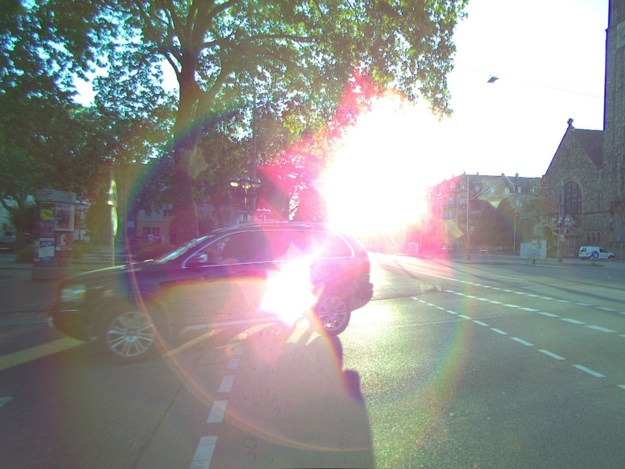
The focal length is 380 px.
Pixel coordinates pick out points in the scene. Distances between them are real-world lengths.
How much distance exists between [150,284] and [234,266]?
110cm

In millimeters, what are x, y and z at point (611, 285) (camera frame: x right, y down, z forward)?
(11432, 1868, 14169)

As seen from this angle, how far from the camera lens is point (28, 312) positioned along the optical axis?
818 cm

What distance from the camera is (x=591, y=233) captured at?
56.4 meters

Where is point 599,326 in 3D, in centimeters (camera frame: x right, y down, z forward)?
(535, 165, 691)

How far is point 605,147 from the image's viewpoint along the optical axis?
2129 inches

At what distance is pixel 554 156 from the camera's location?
213 feet

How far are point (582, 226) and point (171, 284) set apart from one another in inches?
2719

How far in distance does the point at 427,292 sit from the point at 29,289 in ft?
36.8

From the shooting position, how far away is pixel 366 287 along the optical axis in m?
6.78

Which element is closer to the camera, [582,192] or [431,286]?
[431,286]

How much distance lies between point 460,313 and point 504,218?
72.3m

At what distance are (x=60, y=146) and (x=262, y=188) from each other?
33.9m

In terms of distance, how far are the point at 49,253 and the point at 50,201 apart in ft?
5.16

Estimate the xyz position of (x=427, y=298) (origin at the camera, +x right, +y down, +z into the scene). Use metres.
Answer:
(3.33, 1.76, 10.95)

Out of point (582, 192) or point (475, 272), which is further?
point (582, 192)

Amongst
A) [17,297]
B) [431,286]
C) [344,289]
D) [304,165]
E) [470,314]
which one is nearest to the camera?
[344,289]

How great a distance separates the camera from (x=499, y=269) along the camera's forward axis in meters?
22.3

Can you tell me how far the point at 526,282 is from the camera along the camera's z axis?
14.9 m

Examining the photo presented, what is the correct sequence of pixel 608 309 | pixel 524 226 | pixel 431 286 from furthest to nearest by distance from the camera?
pixel 524 226
pixel 431 286
pixel 608 309

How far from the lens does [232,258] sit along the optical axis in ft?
18.2

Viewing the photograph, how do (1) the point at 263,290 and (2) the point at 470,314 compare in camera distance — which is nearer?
(1) the point at 263,290

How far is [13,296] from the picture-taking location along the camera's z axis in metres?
9.48
